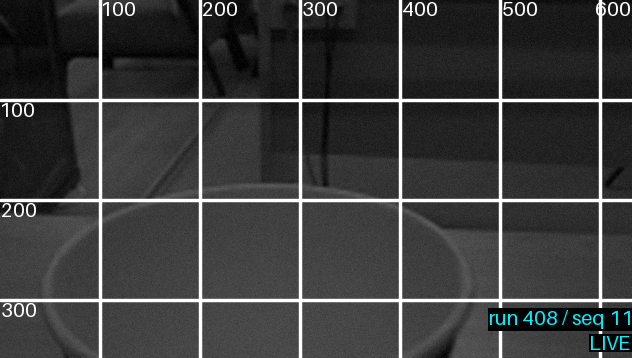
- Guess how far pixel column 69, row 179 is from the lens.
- approx. 2.08m
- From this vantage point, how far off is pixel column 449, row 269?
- approx. 0.15m
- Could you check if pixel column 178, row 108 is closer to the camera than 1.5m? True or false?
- false
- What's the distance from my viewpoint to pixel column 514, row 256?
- approx. 0.39m
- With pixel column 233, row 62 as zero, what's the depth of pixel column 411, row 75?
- approx. -2.20m
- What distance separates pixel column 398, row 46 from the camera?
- approx. 1.42m
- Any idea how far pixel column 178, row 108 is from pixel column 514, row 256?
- approx. 2.80m
